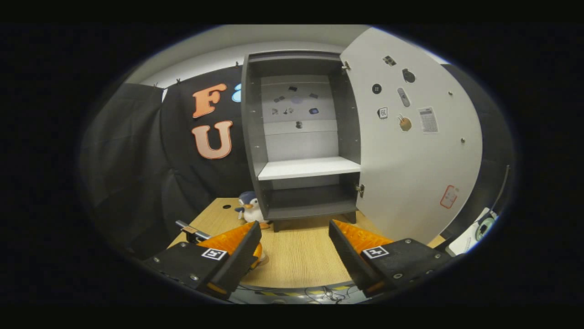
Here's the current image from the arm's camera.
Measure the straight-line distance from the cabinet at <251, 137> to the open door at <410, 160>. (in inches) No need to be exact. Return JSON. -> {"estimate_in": 19}
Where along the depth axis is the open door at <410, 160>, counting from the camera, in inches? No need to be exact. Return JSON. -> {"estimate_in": 9}
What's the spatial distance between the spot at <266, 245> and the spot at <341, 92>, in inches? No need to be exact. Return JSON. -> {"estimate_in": 33}
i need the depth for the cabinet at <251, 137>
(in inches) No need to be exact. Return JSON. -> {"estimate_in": 19}
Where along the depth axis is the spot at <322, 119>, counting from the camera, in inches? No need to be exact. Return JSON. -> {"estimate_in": 30}
